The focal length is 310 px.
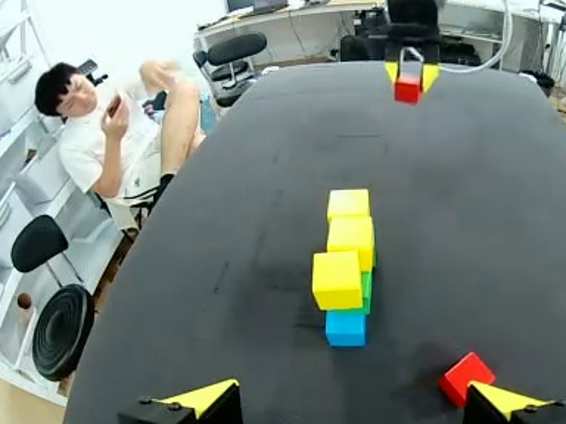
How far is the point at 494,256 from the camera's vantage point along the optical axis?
0.855ft

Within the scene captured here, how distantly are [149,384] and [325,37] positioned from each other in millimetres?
3029

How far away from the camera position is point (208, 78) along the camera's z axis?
2.34 metres

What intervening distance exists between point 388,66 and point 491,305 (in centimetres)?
32.2

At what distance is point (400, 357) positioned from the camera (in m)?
0.22

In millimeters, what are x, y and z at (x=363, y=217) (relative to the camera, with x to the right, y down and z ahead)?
(59, 3, 225)

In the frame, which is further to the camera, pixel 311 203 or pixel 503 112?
pixel 503 112

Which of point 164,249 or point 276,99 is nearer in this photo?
point 164,249

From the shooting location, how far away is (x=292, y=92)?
0.64 m

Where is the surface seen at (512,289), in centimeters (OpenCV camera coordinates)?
(21.7, 6.7, 23.1)

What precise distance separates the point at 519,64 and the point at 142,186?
3.00m

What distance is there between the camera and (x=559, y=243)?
244 millimetres

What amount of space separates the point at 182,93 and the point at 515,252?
1125 millimetres

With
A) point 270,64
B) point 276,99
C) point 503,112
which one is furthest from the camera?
point 270,64

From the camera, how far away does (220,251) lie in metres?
0.37

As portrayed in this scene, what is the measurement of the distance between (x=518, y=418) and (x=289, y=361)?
22.6 centimetres

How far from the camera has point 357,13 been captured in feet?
6.65

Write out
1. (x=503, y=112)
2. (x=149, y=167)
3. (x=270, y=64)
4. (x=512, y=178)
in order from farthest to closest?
1. (x=270, y=64)
2. (x=149, y=167)
3. (x=503, y=112)
4. (x=512, y=178)

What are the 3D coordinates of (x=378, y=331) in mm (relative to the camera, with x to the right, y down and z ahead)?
(81, 104, 246)

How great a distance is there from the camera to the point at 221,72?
221.2 centimetres

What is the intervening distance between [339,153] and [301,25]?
2763 millimetres

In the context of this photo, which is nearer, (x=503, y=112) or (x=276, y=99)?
(x=503, y=112)

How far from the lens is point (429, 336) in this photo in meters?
0.23
